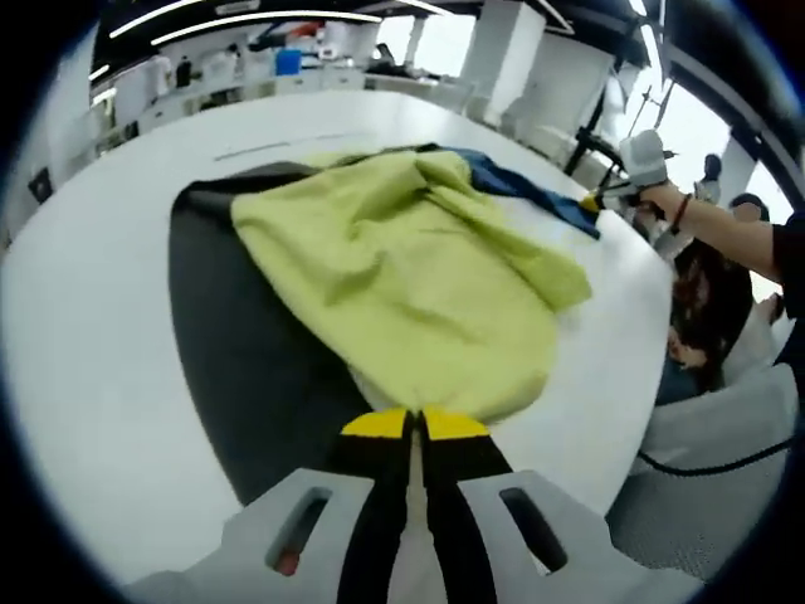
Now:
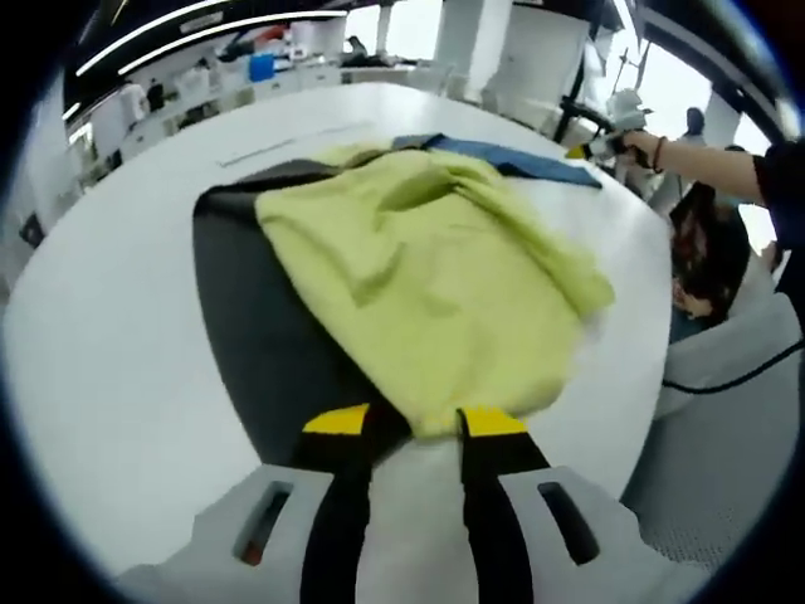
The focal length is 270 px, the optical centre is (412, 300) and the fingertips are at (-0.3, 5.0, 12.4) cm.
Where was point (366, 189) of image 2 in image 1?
[347, 190]
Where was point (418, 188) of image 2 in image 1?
[399, 189]
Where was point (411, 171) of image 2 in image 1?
[394, 170]
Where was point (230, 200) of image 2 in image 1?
[210, 199]
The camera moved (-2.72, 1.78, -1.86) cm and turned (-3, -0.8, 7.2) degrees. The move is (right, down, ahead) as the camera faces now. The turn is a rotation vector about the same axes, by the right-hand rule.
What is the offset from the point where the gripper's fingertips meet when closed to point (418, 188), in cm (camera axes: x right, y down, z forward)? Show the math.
Same point in image 1: (399, 189)
Lens distortion: small
With the camera's turn undone = (399, 189) rotated by (3, 0.8, -7.2) degrees = (387, 175)
Disparity in x = 387 - 418 = -31 px
Pixels from centre = 387 - 412 = -25 px
Depth = (focal length * move right - pixels from centre * move ahead) / disparity = (270 * (-2.72) - (-25) * (-1.86)) / (-31) = (-734.4 - 46.5) / (-31) = -780.9 / (-31) = 25.2 cm
Right of the camera ~ 0.6 cm
Down from the camera ~ -11.1 cm
Offset = (right, down, depth) - fingertips = (0.6, -11.1, 25.2) - (-0.3, 5.0, 12.4) = (0.9, -16.1, 12.8) cm
If I closed now, would that point be between the fingertips? no
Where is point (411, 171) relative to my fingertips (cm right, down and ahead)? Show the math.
Same point in image 1: (394, 170)
Lens distortion: too large to triangulate
Depth by eye ~ 24.7 cm
Right of the camera ~ -0.1 cm
Down from the camera ~ -12.8 cm
Offset = (right, down, depth) - fingertips = (-0.1, -12.8, 24.7) - (-0.3, 5.0, 12.4) = (0.2, -17.8, 12.3) cm
If I closed now, would that point be between the fingertips? no
